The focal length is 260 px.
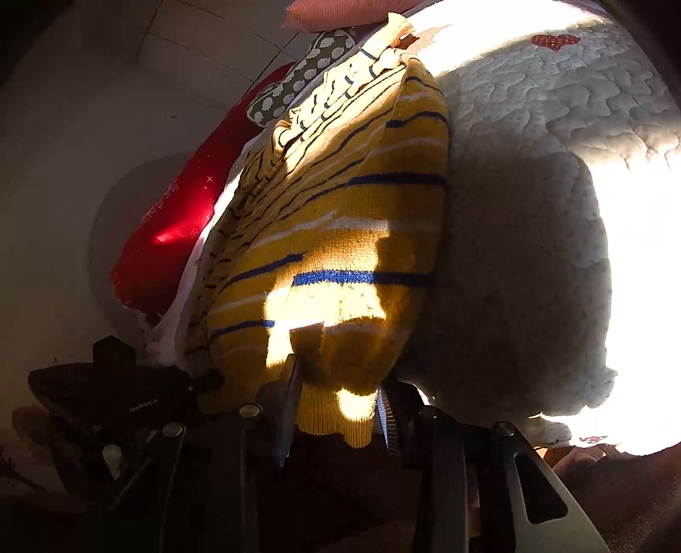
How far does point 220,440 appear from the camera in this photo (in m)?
0.06

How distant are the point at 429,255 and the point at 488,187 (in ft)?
0.14

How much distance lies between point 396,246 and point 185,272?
2.853ft

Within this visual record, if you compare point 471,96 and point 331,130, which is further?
point 331,130

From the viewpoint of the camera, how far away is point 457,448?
2.25 inches

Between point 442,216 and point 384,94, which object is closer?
point 442,216

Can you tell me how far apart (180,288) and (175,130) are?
179.5cm

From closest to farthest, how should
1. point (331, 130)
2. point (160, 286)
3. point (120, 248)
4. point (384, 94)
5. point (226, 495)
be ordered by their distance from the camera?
1. point (226, 495)
2. point (384, 94)
3. point (331, 130)
4. point (160, 286)
5. point (120, 248)

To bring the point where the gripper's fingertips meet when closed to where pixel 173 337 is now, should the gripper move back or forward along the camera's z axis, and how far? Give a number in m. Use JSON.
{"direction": "forward", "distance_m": 0.380}

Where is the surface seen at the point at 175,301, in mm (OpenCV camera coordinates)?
(-476, 21, 677)

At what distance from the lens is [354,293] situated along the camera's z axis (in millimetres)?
110

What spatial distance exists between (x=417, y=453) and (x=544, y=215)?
0.10 meters

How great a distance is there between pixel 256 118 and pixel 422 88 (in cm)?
73.1

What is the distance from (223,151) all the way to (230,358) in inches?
33.11

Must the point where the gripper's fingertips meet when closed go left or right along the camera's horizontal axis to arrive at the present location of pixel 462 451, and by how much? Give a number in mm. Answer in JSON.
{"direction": "right", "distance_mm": 33}

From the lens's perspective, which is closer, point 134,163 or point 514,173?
point 514,173

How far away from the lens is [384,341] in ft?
0.34

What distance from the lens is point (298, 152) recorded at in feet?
0.96

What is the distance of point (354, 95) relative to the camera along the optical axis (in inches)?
9.64

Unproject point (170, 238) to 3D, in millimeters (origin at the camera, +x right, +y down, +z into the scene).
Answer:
(-558, -189, 750)

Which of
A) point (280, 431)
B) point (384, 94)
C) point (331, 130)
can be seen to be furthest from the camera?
point (331, 130)

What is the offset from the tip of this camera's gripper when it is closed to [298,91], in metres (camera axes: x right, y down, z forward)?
(-0.110, -0.628, 0.463)

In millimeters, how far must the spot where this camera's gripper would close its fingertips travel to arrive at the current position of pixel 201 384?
201

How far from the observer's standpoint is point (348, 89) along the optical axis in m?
0.27

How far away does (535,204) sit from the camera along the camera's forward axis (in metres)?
0.08

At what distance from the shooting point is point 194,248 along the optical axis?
812 millimetres

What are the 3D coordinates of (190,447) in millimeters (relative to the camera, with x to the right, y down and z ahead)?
(-44, 47, 61)
